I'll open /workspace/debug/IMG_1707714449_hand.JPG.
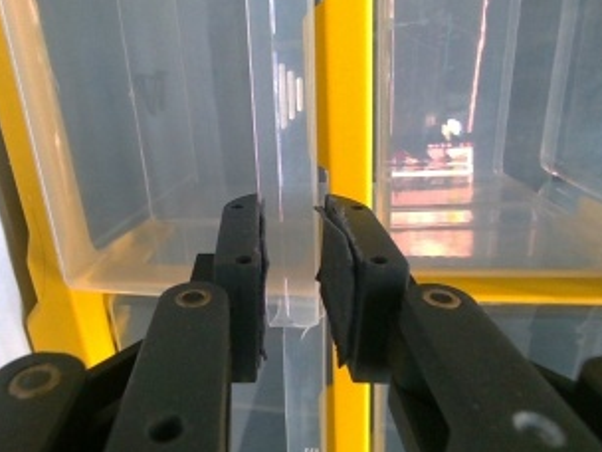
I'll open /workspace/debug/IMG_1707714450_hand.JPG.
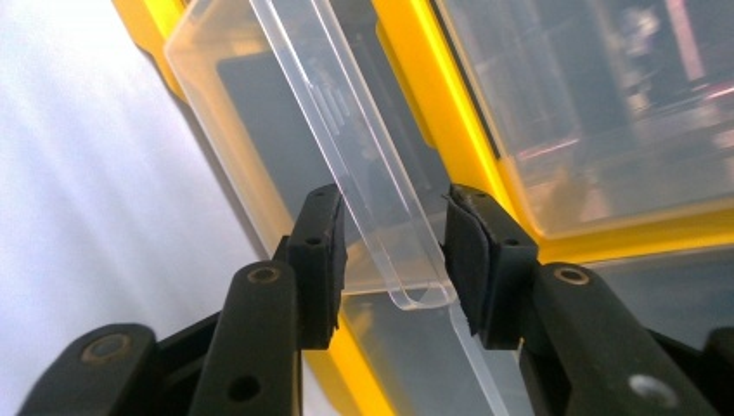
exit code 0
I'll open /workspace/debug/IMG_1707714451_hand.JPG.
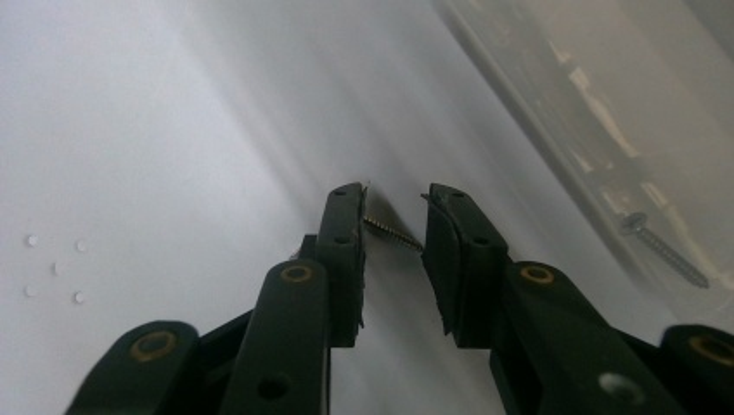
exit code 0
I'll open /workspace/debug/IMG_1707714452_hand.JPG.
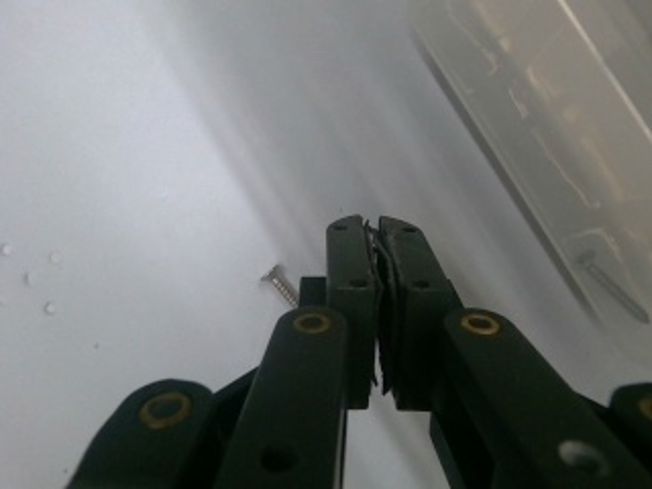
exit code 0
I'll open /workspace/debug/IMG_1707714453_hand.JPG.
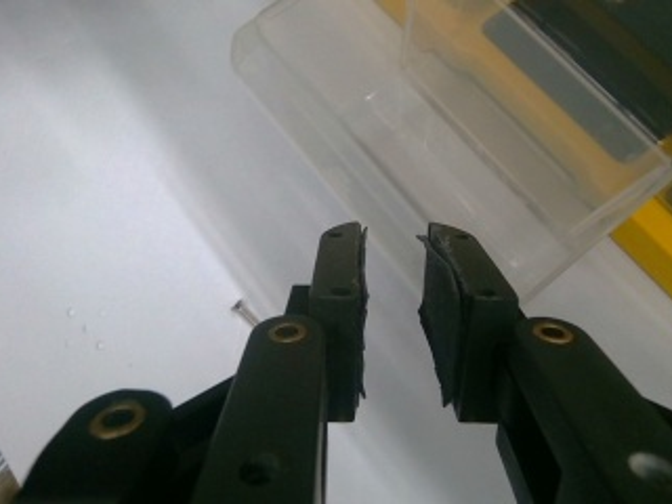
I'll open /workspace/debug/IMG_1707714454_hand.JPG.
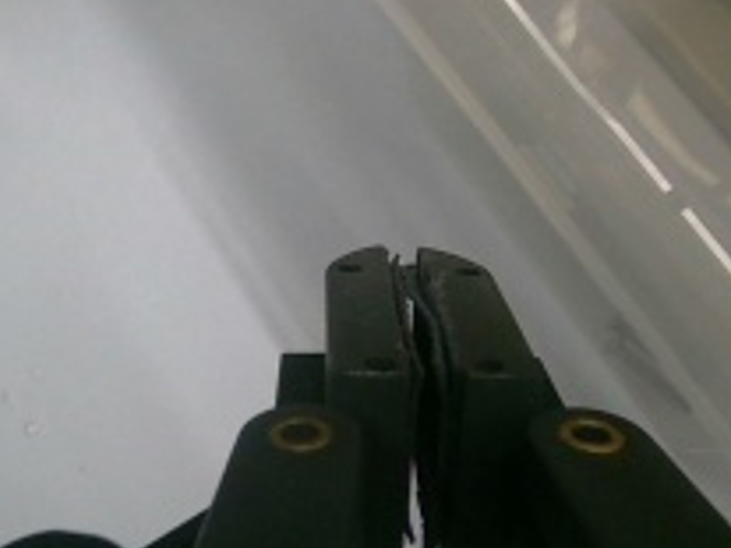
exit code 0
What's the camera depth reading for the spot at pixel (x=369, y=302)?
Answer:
The distance from the camera to the spot at pixel (x=369, y=302) is 9.5 cm.
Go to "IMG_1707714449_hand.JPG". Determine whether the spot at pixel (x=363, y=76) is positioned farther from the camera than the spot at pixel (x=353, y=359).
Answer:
Yes.
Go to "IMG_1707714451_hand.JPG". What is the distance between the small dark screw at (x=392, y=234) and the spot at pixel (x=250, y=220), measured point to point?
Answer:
From the small dark screw at (x=392, y=234) to the spot at pixel (x=250, y=220) it is 4.2 cm.
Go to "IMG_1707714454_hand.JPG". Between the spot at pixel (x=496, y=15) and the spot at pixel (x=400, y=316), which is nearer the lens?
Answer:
Weighing the spot at pixel (x=400, y=316) against the spot at pixel (x=496, y=15) for camera distance, the nearer is the spot at pixel (x=400, y=316).
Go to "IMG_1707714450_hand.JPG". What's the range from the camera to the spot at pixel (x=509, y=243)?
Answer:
From where the picture was taken, the spot at pixel (x=509, y=243) is about 7.6 cm away.
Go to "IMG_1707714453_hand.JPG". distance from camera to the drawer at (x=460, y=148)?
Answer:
The distance from the camera to the drawer at (x=460, y=148) comes out to 23.7 cm.
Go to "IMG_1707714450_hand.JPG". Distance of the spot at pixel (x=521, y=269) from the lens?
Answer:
The spot at pixel (x=521, y=269) sits 7.5 cm from the camera.
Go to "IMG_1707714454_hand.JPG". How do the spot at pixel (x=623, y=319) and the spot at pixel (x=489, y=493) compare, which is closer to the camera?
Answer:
The nearer to the camera, of the spot at pixel (x=623, y=319) and the spot at pixel (x=489, y=493), is the spot at pixel (x=489, y=493).
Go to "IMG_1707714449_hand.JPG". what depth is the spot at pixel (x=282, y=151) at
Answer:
Looking through the camera, the spot at pixel (x=282, y=151) is about 9.5 cm away.
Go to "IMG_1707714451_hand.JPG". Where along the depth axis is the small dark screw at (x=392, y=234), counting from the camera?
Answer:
The range from the camera to the small dark screw at (x=392, y=234) is 11.1 cm.
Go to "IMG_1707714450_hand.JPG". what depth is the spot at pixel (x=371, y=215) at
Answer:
The spot at pixel (x=371, y=215) has a depth from the camera of 10.1 cm.
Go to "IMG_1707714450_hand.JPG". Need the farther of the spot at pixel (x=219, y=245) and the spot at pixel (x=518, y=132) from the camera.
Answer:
Of the spot at pixel (x=219, y=245) and the spot at pixel (x=518, y=132), the camera is farther from the spot at pixel (x=219, y=245).
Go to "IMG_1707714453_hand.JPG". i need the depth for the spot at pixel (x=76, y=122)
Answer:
Looking through the camera, the spot at pixel (x=76, y=122) is about 24.9 cm away.
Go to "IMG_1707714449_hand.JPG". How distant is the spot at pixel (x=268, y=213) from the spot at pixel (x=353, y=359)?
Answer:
Measured point to point, the spot at pixel (x=353, y=359) and the spot at pixel (x=268, y=213) are 3.7 cm apart.
